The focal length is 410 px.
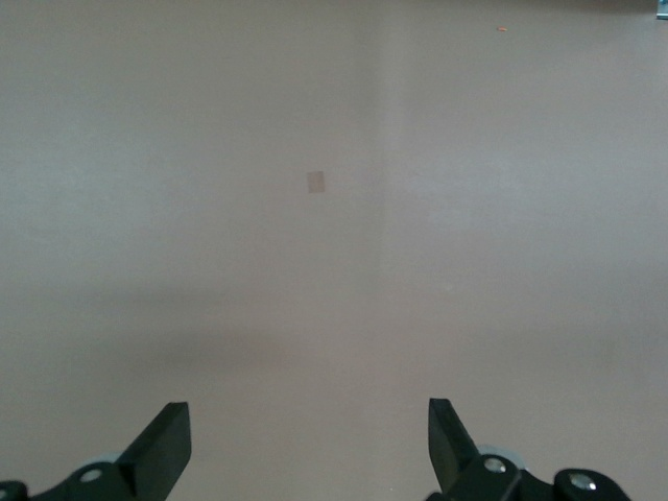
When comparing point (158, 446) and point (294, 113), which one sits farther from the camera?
point (294, 113)

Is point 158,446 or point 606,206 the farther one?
point 606,206

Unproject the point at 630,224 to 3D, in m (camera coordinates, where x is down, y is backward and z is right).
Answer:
(-0.045, -0.597, 0.438)

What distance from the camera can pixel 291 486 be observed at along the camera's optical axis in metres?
0.604

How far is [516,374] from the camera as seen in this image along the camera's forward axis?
606 millimetres

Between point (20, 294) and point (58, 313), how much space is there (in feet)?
0.191

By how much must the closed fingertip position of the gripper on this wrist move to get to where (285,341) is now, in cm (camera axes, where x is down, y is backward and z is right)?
(6.4, -42.3, -6.5)

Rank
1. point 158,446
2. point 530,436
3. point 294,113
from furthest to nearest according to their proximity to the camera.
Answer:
point 530,436, point 294,113, point 158,446

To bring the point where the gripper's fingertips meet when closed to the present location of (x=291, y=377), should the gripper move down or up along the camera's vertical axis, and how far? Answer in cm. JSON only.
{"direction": "down", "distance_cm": 11.7}

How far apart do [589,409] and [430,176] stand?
433mm

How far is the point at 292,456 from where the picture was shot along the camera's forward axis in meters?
0.601

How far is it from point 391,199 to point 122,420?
0.505 metres

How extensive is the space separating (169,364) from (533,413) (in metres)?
0.549

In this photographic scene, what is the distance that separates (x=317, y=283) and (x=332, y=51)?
1.068 ft

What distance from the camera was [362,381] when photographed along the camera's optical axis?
23.49 inches

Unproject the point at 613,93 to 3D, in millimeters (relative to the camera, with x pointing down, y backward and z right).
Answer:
(-235, -583, 401)

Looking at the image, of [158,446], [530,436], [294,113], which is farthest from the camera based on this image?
[530,436]

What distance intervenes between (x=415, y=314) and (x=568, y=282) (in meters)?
0.234

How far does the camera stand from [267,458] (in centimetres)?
59.9

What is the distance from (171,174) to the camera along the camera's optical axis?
56.3 centimetres

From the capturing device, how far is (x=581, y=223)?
59.4 centimetres

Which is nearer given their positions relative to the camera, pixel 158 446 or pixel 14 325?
pixel 158 446

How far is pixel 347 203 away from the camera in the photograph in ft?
1.892

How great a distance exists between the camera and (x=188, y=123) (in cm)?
55.9

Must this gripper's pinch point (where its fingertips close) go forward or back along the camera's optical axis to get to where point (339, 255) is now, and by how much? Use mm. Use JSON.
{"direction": "forward", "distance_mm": 417}

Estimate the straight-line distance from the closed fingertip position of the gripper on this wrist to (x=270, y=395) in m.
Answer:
0.459

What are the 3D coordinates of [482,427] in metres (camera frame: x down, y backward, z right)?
(0.262, -0.610, 0.221)
